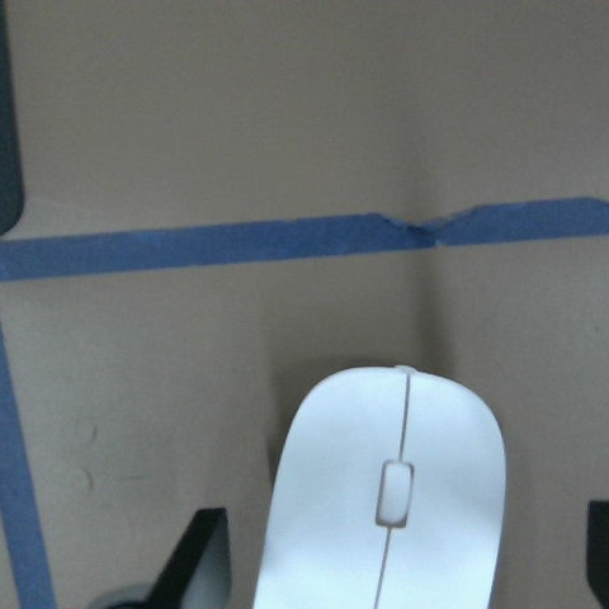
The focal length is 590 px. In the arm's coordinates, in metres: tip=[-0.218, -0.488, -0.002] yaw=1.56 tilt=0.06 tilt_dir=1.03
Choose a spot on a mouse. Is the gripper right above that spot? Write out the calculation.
Mouse: pixel (383, 506)
Going straight down, the gripper lands at: (403, 516)
Offset right in the image ≈ -0.007 m
Offset up in the image ≈ 0.013 m
Image right, in the arm's axes = (cos(yaw), sin(yaw)) = (cos(1.56), sin(1.56)) = (0.011, 1.000)
Image up, in the arm's axes = (-sin(yaw), cos(yaw)) = (-1.000, 0.011)
Move = offset right * image right + offset up * image up = -0.007 * (0.011, 1.000) + 0.013 * (-1.000, 0.011) = (-0.013, -0.007) m
New position = tip + move = (-0.218, -0.488) + (-0.013, -0.007) = (-0.231, -0.495) m
Length of the move = sqrt((-0.013)^2 + (-0.007)^2) = 0.015 m
Lined up (within 0.02 m)? 0.015 < 0.02, so yes
